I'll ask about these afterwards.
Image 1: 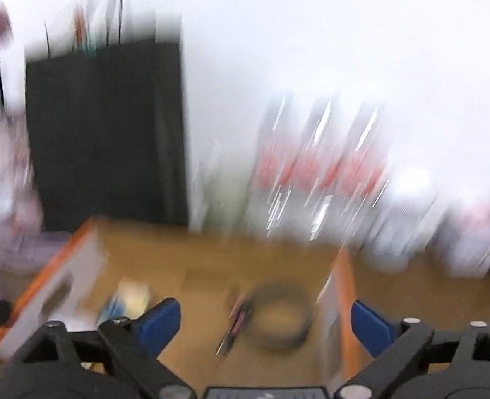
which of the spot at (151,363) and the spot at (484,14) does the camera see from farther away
the spot at (484,14)
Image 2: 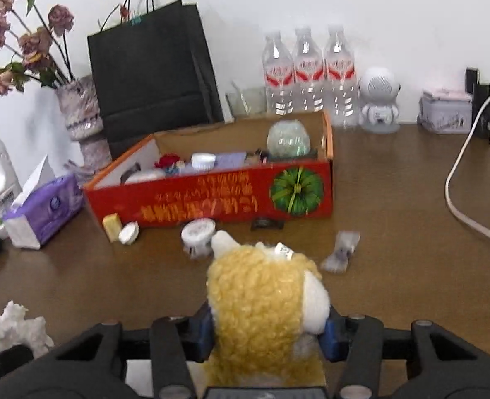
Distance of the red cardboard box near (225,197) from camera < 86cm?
yes
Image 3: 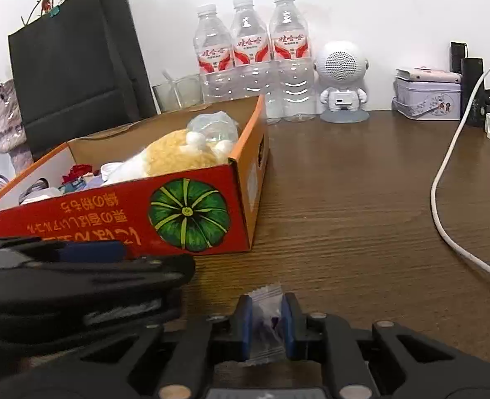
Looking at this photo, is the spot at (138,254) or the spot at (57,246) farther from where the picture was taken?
the spot at (138,254)
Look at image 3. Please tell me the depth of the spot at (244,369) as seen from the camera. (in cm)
about 13.8cm
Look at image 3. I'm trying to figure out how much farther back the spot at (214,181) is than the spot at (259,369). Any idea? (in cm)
about 5.6cm
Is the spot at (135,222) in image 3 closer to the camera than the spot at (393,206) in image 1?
yes
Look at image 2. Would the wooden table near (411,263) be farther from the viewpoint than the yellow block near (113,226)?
no
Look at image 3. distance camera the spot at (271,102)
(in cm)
about 50.8cm
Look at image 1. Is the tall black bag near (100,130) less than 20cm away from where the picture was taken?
no
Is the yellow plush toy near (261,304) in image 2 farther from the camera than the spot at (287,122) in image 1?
no
